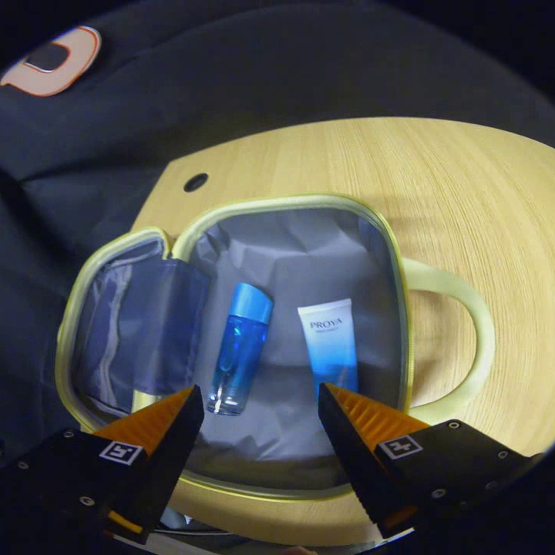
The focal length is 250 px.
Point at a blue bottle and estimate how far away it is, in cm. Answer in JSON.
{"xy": [246, 328], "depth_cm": 23.7}
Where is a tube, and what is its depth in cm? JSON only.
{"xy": [328, 322], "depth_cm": 21.8}
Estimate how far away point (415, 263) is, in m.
0.164
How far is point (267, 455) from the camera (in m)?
0.187
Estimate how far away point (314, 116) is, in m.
0.335
